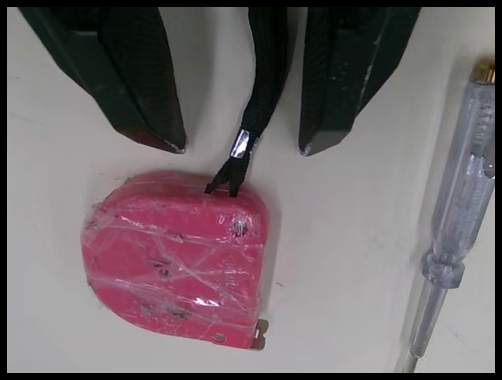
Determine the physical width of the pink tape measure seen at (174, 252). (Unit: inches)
2.3 in.

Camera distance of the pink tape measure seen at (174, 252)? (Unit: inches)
4.2 in.

